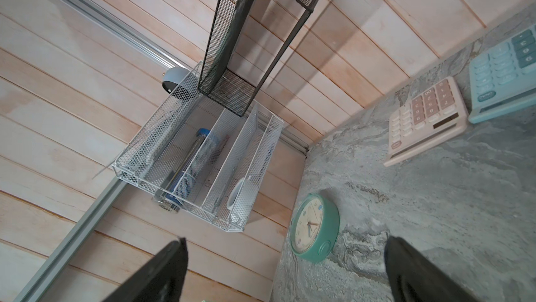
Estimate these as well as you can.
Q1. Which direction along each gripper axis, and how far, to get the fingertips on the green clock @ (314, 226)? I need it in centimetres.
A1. right: 5.8, then down: 26.3, then forward: 22.5

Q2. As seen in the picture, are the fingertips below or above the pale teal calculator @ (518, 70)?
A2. Below

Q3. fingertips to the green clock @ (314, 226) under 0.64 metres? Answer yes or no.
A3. Yes

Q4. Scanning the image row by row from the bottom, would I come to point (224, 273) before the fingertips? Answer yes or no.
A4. Yes

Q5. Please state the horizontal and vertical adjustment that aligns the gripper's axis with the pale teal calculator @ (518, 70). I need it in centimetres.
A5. right: 27.1, then up: 3.4

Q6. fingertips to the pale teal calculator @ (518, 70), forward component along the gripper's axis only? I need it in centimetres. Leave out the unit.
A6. 18.3

